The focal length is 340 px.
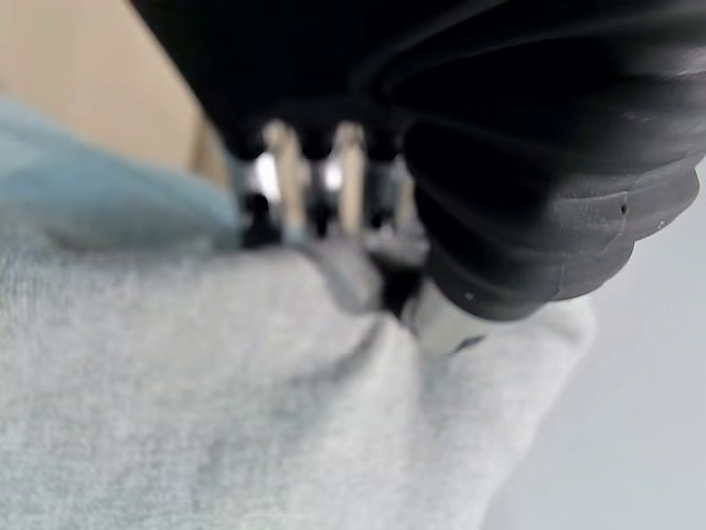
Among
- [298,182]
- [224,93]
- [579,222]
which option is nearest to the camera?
[579,222]

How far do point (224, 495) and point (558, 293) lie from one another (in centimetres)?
7.6

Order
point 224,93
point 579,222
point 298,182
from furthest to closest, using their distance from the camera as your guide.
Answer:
point 298,182
point 224,93
point 579,222

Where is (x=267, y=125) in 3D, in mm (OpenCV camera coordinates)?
(-26, -44, 95)

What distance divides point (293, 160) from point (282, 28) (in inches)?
2.15

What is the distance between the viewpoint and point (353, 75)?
0.066 metres

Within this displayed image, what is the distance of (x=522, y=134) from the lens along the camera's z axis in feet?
0.158

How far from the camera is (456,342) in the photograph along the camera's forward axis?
89 mm

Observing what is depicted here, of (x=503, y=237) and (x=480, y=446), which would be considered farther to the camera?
(x=480, y=446)

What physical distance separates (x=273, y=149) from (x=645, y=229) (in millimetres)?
95

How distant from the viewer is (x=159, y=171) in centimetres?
14.1

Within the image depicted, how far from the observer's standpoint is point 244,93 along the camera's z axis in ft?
0.254

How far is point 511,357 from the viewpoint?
0.353 feet

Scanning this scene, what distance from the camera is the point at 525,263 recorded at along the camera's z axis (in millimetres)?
65

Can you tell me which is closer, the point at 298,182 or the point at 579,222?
the point at 579,222

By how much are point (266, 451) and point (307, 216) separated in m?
0.074

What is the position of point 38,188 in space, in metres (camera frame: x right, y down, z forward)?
(-0.106, -0.032, 0.113)

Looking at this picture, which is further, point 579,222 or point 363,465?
point 363,465

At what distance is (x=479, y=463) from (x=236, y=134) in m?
0.110

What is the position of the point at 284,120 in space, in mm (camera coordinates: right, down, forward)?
(-20, -42, 89)

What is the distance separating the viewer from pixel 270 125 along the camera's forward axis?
3.79 inches

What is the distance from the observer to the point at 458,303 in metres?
0.077

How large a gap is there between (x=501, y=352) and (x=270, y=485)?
0.075m
